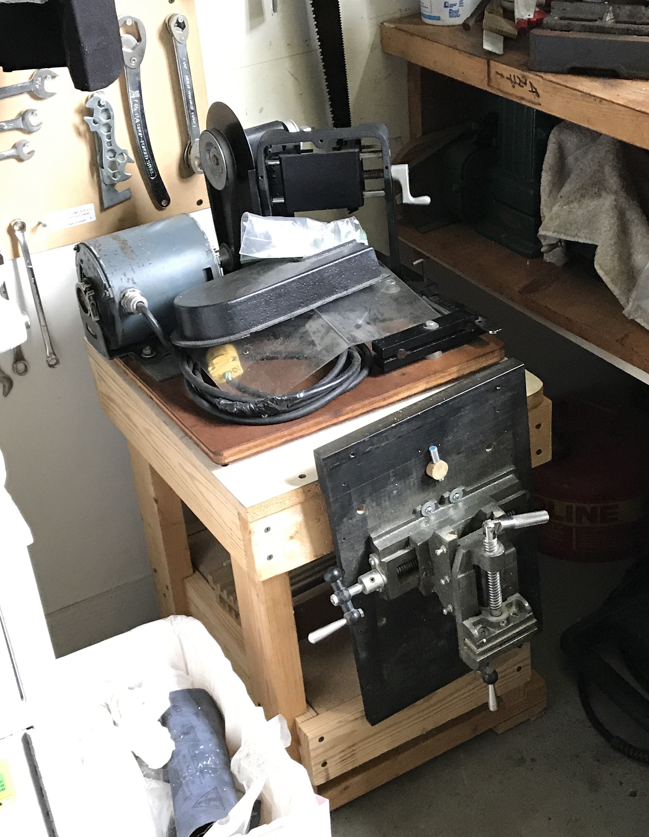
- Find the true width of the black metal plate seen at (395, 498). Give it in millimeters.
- roughly 275 millimeters
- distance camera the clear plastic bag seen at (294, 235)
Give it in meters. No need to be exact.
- roughly 1.91 meters
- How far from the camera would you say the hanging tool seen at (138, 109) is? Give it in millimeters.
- roughly 2041 millimeters
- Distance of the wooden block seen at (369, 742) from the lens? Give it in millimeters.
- roughly 1982 millimeters
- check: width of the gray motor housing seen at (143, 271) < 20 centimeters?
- yes
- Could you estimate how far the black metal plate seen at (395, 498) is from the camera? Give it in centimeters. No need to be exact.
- roughly 179 centimeters
